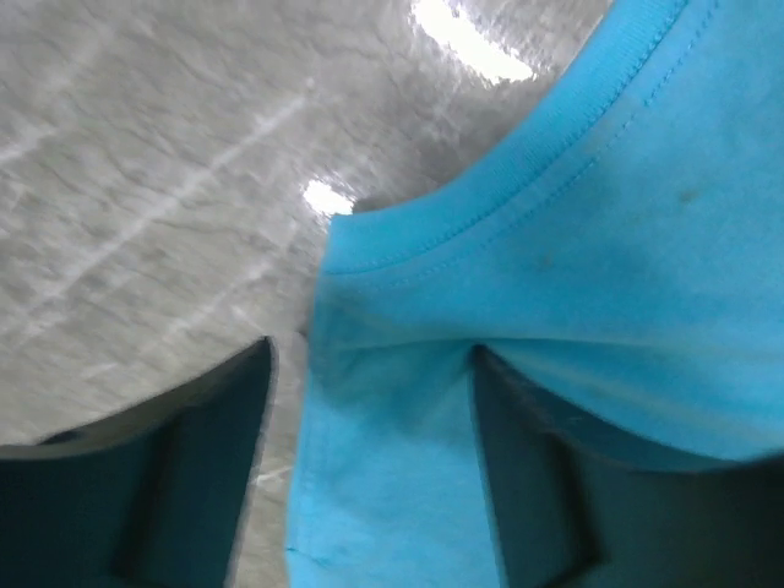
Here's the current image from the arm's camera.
Query: Are my finger tips less than 4 cm off from the teal t-shirt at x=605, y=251?
Result: no
